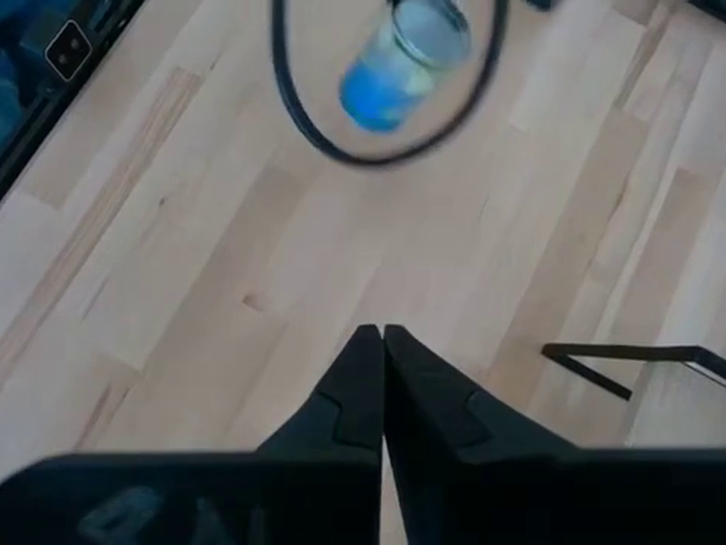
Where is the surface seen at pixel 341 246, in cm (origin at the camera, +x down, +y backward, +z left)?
(-2.5, -47.1, 2.2)

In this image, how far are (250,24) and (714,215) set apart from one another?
52.6cm

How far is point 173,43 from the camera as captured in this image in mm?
474

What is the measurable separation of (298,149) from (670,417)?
0.37 metres

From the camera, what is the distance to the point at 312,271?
0.46 m

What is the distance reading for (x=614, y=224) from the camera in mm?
522

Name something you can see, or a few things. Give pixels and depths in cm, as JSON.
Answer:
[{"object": "blue can", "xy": [381, 84], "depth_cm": 39.2}]

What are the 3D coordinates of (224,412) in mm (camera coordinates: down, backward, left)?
(124, -430, 123)

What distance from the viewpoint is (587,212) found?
51.9 cm

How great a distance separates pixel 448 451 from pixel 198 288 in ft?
1.35

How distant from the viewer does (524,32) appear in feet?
1.77

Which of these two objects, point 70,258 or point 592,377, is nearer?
point 70,258

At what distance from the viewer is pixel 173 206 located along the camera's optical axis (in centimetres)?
45.0

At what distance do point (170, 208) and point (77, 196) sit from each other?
0.09m

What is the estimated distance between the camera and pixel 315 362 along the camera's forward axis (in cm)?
45.0

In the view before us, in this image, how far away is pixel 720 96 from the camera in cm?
56.9

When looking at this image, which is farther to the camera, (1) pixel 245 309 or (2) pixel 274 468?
(1) pixel 245 309

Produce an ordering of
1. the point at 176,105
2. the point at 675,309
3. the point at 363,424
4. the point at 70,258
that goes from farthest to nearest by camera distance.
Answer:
the point at 675,309 > the point at 176,105 > the point at 70,258 > the point at 363,424
